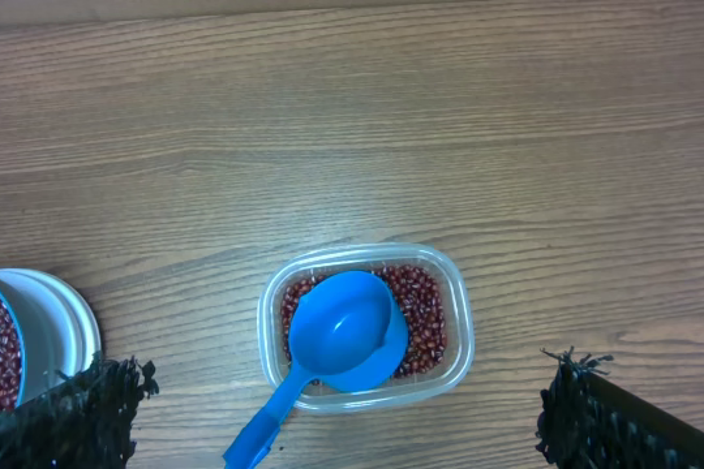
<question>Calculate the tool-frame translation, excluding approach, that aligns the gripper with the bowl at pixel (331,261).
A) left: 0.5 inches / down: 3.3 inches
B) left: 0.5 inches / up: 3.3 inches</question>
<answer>A</answer>
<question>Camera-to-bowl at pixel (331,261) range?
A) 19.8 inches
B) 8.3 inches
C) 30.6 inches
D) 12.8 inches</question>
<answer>D</answer>
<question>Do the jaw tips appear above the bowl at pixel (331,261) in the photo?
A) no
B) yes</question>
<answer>A</answer>
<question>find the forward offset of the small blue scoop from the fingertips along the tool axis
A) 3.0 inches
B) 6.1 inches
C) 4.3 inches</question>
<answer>B</answer>
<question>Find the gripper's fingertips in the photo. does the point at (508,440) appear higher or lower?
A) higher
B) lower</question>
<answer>B</answer>
